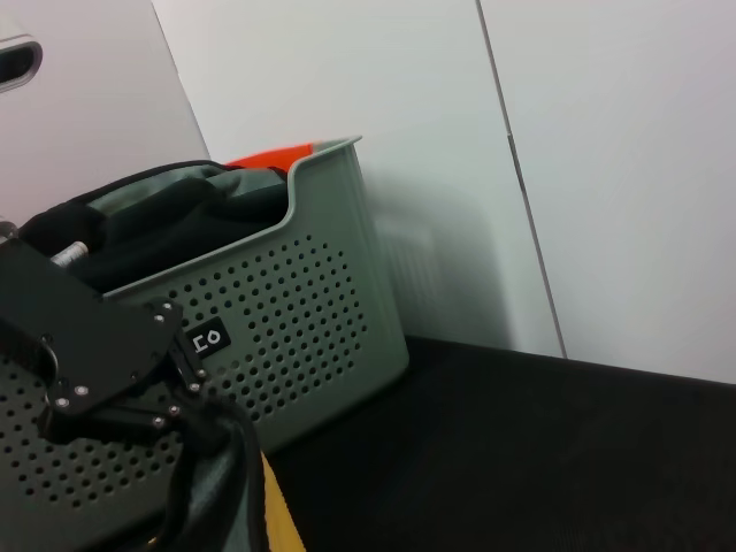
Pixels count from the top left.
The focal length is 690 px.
Q: Please give distance of the point at (251, 366) from the point at (196, 250). (Unit: cm) Leave out the unit.
A: 8.9
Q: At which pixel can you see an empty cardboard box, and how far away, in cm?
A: no empty cardboard box in view
Q: Estimate how far from the lens the storage box at (299, 311) is. (Unit: cm) Leave out the unit.
A: 49.5
Q: Please report the distance between the lens and the point at (354, 342). (Unit: cm) Leave out the unit.
A: 52.3
